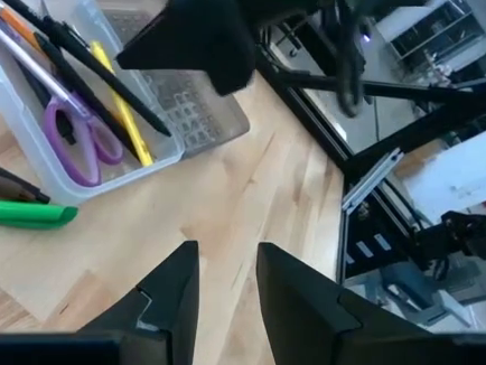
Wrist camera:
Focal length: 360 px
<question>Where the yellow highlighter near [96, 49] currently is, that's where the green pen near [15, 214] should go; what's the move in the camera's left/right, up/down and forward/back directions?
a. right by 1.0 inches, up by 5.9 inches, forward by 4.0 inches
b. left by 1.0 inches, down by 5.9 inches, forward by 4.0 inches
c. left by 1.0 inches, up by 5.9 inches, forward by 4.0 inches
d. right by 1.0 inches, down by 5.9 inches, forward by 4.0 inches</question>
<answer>a.</answer>
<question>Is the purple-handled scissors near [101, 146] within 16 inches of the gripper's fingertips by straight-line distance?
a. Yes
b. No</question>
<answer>a.</answer>
